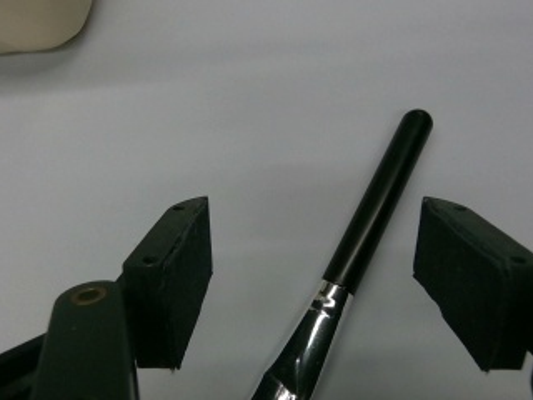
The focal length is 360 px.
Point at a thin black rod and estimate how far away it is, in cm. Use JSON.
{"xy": [355, 249], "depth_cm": 12.0}
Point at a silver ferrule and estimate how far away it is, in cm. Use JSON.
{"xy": [288, 380], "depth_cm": 11.0}
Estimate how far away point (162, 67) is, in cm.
16.1
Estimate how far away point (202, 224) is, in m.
0.090
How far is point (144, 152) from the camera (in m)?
0.148
